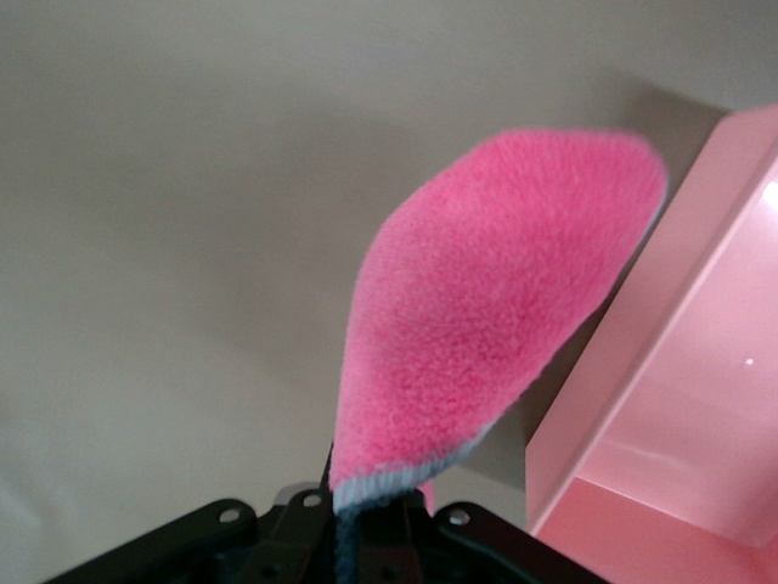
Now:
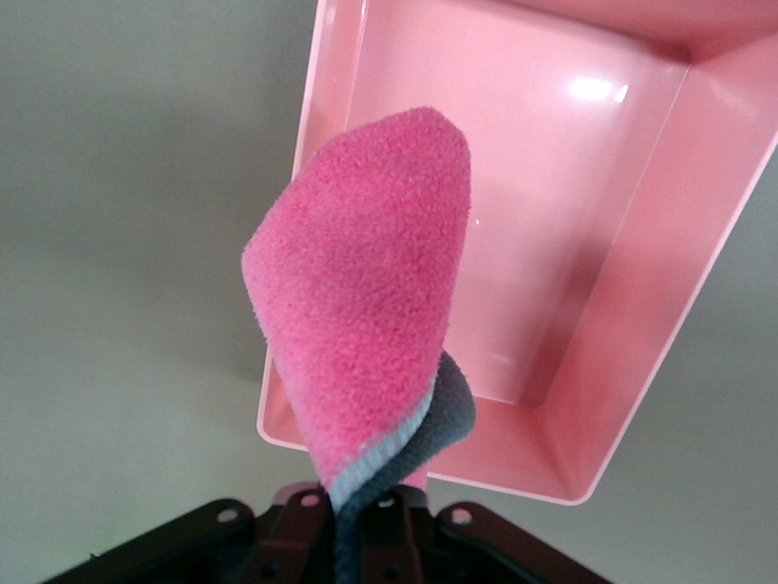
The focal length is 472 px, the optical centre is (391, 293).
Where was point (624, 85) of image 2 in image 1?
out of view
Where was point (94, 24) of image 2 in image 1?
[423, 125]
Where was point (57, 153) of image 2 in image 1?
[344, 230]
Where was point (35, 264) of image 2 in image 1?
[284, 324]
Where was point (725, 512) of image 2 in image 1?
out of view
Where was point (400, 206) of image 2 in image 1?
moved
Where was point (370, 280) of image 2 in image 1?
moved
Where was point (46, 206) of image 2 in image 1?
[315, 274]
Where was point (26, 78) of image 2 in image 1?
[339, 161]
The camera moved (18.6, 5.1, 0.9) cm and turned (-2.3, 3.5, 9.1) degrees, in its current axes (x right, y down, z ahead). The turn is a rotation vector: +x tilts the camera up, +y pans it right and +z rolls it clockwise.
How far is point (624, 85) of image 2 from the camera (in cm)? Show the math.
Match in image 1: out of view, so can't triangulate
Depth by eye ≈ 31.8 cm
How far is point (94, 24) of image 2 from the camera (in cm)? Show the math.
Match in image 1: (423, 125)
Lens distortion: small
Corrected for the turn = (423, 125) rotated by (2.3, -3.5, -9.1) degrees = (366, 103)
Shift in x = 366 − 94 = 272 px
Pixels from centre = 366 − 391 = -25 px
Depth = (focal length × move right − pixels from centre × move ahead) ÷ shift = (472 × 18.6 − (-25) × 0.9) ÷ 272 = (8779.2 − (-22.5)) ÷ 272 = 8801.7 ÷ 272 = 32.4 cm
